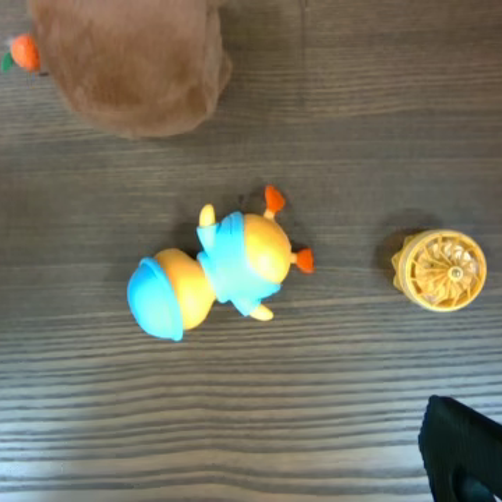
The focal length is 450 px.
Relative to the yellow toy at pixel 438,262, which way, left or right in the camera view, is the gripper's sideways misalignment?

left

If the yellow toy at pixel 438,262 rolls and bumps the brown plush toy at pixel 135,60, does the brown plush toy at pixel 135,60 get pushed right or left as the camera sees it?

left

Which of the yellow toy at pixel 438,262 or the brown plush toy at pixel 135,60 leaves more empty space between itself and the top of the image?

the yellow toy

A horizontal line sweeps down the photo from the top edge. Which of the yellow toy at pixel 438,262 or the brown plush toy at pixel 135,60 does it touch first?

the brown plush toy

